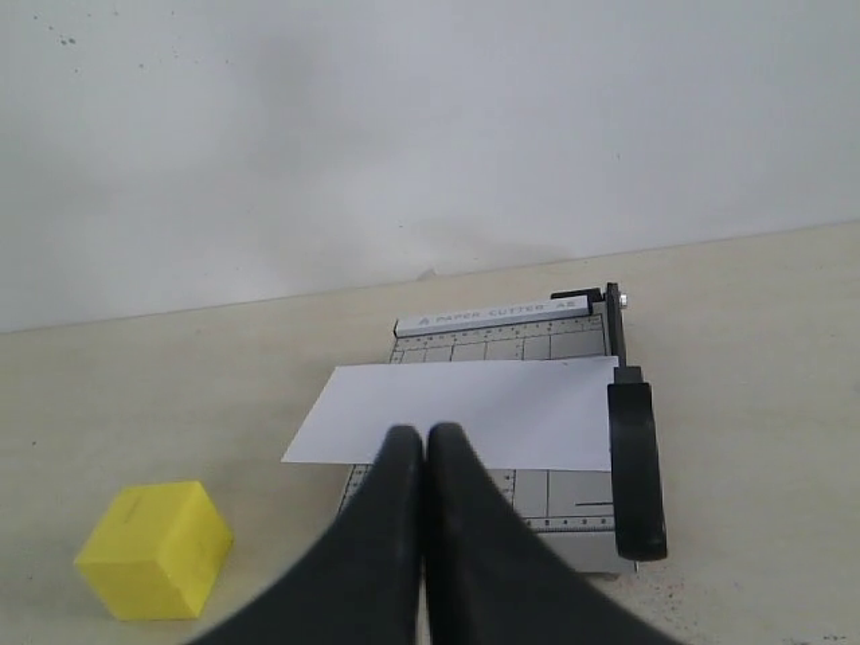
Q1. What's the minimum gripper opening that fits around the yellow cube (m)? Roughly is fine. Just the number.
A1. 0.09

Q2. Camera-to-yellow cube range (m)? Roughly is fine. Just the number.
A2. 0.40

